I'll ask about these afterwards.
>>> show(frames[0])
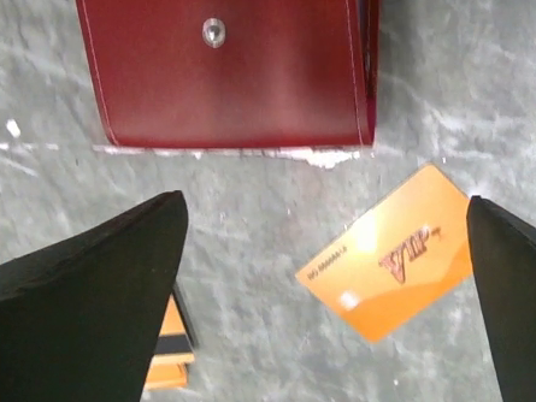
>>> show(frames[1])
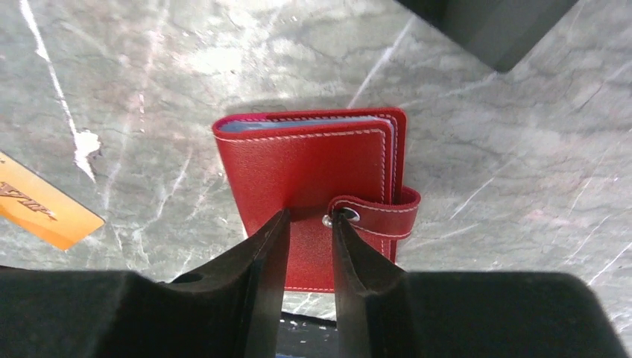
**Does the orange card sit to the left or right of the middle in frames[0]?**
right

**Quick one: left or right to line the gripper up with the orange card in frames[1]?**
left

